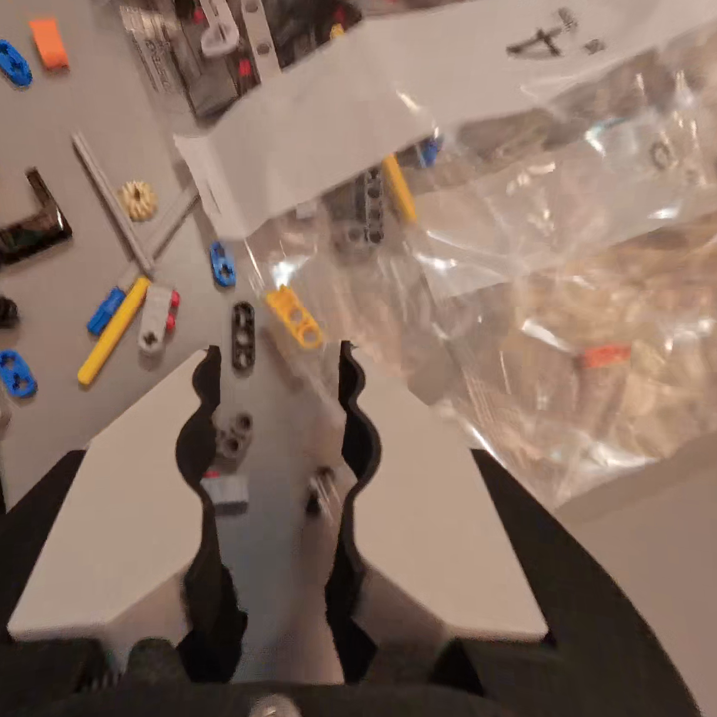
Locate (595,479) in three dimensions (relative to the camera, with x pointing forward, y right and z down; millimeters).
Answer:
(149, 67, 37)

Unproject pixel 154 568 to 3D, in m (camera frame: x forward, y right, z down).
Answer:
(0.063, -0.030, 0.031)

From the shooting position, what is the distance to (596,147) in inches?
7.74

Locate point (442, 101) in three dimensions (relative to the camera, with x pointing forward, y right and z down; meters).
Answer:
(0.158, 0.023, -0.077)

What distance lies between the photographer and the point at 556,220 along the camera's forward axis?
0.625 feet

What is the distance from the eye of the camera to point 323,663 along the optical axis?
14.2 centimetres

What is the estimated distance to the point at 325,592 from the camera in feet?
0.482

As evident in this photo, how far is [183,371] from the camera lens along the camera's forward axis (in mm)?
112

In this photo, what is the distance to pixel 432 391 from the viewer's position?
0.172 meters

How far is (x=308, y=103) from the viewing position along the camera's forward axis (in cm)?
15.7

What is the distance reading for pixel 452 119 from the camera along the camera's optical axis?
0.157m

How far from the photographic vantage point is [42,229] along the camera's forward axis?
13.8cm

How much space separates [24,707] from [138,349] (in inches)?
4.55

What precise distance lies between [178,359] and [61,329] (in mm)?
38
